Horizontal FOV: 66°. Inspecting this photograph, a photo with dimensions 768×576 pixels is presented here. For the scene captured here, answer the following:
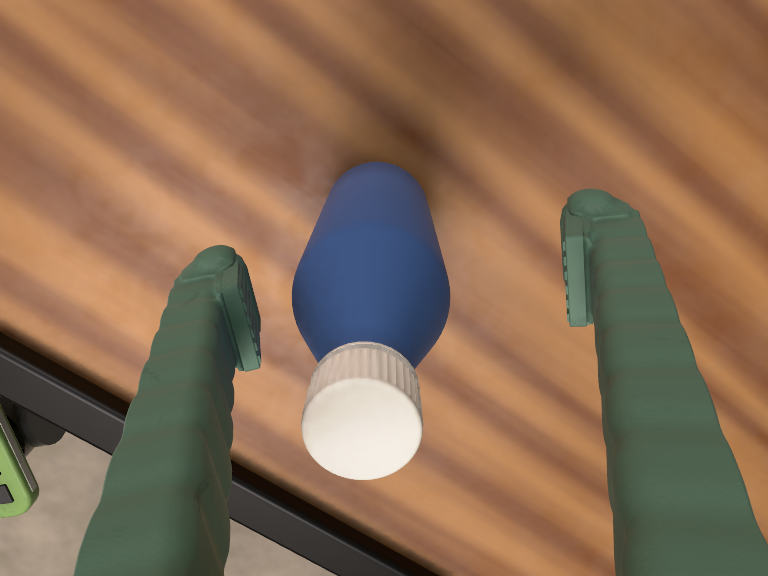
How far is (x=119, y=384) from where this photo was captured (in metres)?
0.39

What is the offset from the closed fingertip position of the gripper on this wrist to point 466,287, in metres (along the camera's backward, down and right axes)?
(-0.132, 0.007, 0.043)

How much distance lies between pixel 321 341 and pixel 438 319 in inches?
1.79

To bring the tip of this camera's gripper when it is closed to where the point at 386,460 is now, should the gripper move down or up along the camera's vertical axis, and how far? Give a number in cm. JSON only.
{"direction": "down", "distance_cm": 5.1}

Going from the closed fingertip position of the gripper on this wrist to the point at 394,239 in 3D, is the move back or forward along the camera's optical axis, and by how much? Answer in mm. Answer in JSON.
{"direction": "back", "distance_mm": 29}

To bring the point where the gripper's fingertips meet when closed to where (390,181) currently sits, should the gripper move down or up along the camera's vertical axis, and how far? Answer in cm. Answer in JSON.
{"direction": "up", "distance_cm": 4.4}

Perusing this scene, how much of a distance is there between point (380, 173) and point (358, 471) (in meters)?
0.18

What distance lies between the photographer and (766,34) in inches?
12.29

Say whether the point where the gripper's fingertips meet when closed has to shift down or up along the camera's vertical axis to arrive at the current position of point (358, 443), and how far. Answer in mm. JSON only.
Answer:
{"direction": "down", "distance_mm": 46}

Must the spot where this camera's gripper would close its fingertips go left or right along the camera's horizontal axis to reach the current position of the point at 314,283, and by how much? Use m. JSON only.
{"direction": "left", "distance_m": 0.031}

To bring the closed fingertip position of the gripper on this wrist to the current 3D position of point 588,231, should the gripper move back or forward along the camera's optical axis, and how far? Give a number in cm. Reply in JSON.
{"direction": "back", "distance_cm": 4.2}

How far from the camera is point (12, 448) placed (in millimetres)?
741

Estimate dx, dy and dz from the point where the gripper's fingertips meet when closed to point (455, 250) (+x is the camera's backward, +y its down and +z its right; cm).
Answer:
(-12.3, -1.5, 3.5)

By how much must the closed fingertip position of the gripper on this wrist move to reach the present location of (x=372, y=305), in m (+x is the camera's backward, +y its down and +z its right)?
(0.056, 0.013, -0.011)

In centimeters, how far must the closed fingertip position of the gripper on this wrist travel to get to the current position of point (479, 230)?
13.1

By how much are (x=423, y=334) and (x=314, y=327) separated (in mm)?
35

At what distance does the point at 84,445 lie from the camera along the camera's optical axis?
4.424 feet

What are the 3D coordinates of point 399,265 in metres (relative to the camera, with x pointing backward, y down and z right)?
(-0.195, -0.007, 0.005)

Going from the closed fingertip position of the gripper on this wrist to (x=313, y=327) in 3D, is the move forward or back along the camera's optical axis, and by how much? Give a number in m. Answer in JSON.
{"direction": "back", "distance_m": 0.046}

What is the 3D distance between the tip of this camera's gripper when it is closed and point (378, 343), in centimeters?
8.1
